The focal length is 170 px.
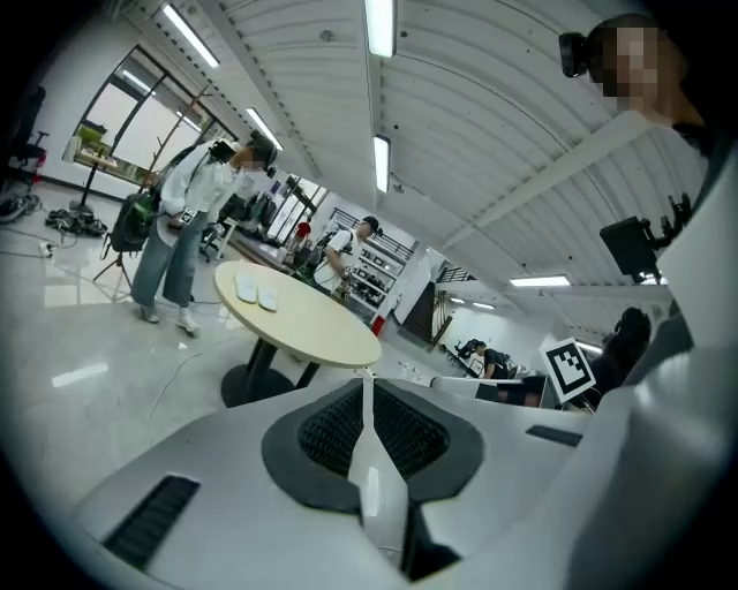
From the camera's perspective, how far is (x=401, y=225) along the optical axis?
4225 mm

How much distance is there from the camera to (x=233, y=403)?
0.79 metres

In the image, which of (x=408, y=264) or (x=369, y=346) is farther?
(x=408, y=264)

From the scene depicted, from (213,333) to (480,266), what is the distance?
5150mm

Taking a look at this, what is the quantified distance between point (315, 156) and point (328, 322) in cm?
426.0

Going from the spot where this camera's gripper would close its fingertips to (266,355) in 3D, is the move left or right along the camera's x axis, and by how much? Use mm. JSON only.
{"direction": "left", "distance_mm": 499}

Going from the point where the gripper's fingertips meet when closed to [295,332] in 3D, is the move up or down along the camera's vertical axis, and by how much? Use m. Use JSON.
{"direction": "down", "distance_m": 0.086}

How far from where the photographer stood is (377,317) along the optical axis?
3788 millimetres

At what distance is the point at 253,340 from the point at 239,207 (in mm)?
2736

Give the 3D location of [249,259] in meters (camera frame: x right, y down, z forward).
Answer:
(-3.029, -0.866, 3.827)

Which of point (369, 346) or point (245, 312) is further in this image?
point (369, 346)

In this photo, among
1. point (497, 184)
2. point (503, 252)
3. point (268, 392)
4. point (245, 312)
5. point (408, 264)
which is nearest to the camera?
point (245, 312)

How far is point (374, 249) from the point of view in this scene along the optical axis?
12.695ft

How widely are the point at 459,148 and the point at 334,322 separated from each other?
89.88 inches

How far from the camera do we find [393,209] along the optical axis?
13.344 feet

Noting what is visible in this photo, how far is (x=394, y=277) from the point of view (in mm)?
3871

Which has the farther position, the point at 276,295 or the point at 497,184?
the point at 497,184

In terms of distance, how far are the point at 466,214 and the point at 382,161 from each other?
1658 mm

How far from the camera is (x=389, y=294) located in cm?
387.9

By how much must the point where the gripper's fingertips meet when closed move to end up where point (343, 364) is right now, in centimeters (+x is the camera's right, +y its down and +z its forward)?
(-10.7, 19.9, 48.5)

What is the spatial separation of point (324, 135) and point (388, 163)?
159.6 cm

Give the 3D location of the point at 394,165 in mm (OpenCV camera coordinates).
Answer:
(398, -2131, 2484)

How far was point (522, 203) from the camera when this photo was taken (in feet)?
4.66

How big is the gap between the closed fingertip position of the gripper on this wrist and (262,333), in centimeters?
50.6

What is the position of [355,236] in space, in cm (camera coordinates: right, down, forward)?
(-15.9, -61.0, 179.0)

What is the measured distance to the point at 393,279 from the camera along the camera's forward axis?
394.9 cm

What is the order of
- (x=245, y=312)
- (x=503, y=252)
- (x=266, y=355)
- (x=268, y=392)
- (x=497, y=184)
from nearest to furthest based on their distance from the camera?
(x=245, y=312) → (x=266, y=355) → (x=268, y=392) → (x=497, y=184) → (x=503, y=252)
